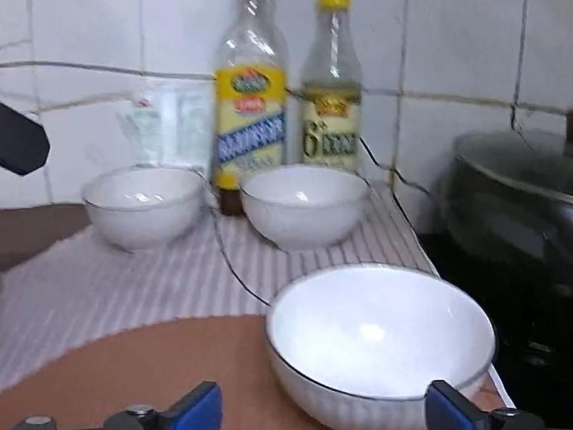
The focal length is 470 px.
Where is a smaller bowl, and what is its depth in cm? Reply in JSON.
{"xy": [279, 206], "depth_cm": 37.6}
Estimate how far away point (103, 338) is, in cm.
30.6
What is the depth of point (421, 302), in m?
0.275
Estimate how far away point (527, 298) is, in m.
0.362
